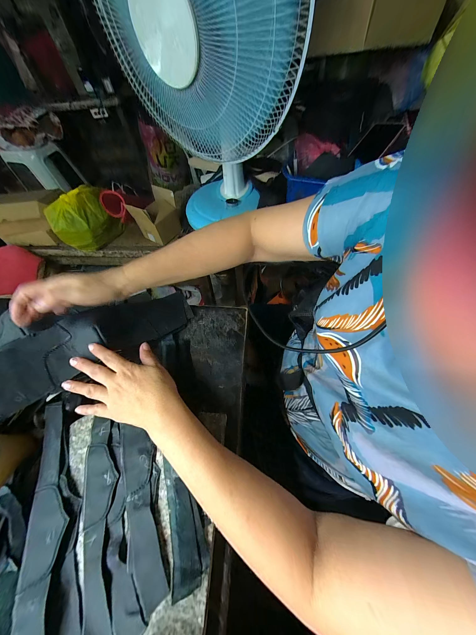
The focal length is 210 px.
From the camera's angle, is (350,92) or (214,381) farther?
(350,92)

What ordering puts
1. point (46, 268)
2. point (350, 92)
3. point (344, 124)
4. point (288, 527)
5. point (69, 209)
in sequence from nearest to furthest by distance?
1. point (288, 527)
2. point (350, 92)
3. point (344, 124)
4. point (69, 209)
5. point (46, 268)

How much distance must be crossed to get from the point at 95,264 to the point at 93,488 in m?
1.055

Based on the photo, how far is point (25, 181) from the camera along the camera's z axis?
1.575 metres

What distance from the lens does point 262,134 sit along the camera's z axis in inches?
16.38

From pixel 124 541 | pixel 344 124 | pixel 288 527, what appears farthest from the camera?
pixel 344 124

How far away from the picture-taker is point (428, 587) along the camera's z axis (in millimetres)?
137

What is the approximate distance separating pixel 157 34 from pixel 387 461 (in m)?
0.658

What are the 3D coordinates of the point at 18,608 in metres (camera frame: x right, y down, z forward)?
(-0.228, 0.301, 0.218)

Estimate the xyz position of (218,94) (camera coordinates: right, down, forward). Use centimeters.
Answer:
(-3.4, -38.5, 36.3)

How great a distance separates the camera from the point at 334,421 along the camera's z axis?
0.820 ft

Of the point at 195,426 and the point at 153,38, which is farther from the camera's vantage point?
the point at 153,38

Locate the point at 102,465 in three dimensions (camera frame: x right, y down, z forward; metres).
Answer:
(-0.187, 0.203, 0.289)

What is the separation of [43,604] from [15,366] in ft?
0.863

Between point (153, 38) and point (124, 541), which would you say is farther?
point (153, 38)

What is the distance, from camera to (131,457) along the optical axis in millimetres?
289

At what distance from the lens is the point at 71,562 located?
244 millimetres

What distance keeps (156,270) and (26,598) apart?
393mm

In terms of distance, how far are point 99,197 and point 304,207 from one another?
0.945 meters

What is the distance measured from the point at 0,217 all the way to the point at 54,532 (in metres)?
1.146

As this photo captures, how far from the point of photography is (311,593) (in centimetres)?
17.7

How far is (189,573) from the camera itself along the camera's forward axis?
22.8 cm

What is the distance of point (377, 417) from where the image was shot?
0.222 metres
